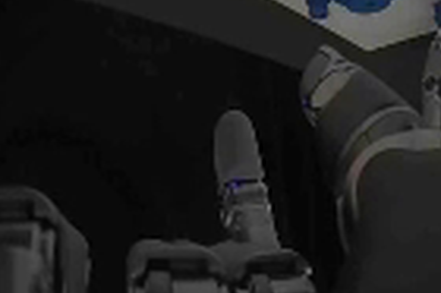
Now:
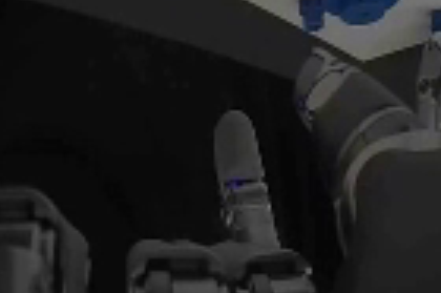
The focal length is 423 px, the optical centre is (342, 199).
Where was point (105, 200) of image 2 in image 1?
[109, 188]
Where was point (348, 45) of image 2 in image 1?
[353, 35]
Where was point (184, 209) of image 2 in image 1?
[192, 198]
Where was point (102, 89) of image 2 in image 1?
[106, 78]
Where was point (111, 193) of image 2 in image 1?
[115, 182]
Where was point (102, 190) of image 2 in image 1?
[106, 179]
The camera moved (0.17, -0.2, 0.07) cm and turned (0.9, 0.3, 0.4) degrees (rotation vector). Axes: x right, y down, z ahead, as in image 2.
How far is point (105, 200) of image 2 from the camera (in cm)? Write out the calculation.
Same point in image 1: (109, 188)
Lens distortion: too large to triangulate
Depth by eye ≈ 69.7 cm
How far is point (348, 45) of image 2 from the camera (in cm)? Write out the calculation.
Same point in image 1: (353, 35)
Lens distortion: too large to triangulate
Depth by eye ≈ 43.0 cm
